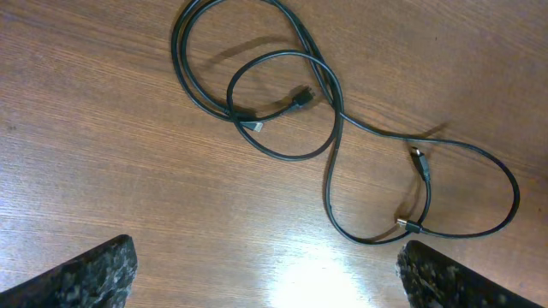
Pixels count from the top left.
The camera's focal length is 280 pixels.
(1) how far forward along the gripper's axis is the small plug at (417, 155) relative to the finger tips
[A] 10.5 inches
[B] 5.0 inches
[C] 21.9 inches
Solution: [A] 10.5 inches
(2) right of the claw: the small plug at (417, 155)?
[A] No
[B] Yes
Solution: [B] Yes
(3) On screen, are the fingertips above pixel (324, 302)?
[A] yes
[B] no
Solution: [A] yes
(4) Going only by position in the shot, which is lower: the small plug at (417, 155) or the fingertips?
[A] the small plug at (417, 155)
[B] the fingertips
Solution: [B] the fingertips
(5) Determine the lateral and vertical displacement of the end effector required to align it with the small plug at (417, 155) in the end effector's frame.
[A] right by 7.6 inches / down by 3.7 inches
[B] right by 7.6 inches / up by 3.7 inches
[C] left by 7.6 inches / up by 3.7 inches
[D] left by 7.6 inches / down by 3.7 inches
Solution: [A] right by 7.6 inches / down by 3.7 inches
